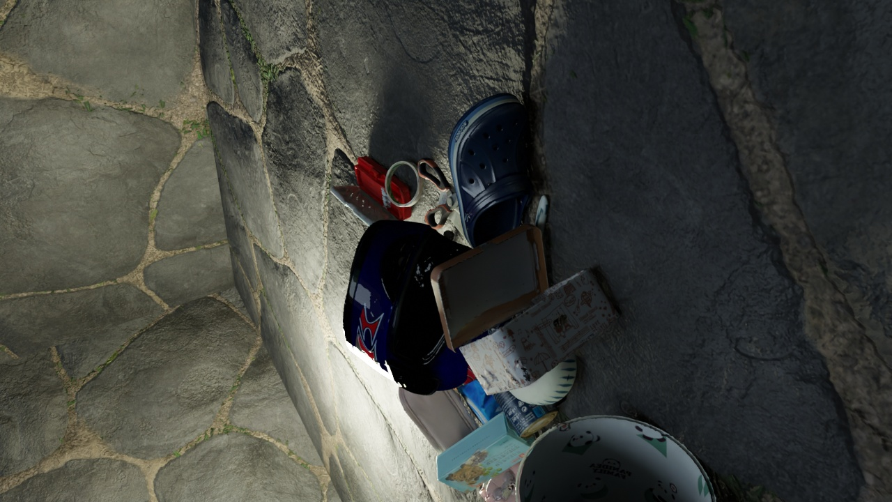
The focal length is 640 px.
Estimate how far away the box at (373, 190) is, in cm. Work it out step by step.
Opposite edges: (354, 166), (409, 216)
Physical span across the view ≈ 15.4 cm
Span in the image = √((409 - 354)² + (216 - 166)²) = 74 px
Depth = focal length · physical span / span in the image = 640 · 15.4 / 74 = 133.2 cm
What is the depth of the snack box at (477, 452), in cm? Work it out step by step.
Opposite edges: (441, 482), (515, 431)
Physical span across the view ≈ 15.7 cm
Span in the image = √((515 - 441)² + (482 - 431)²) = 90 px
Depth = focal length · physical span / span in the image = 640 · 15.7 / 90 = 111.6 cm
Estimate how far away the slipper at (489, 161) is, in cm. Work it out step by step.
Opposite edges: (487, 97), (493, 239)
Physical span across the view ≈ 19.7 cm
Span in the image = √((493 - 487)² + (239 - 97)²) = 142 px
Depth = focal length · physical span / span in the image = 640 · 19.7 / 142 = 88.8 cm
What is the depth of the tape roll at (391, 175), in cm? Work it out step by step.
Opposite edges: (403, 160), (403, 207)
Physical span across the view ≈ 8.8 cm
Span in the image = 207 - 160 = 47 px
Depth = focal length · physical span / span in the image = 640 · 8.8 / 47 = 119.8 cm
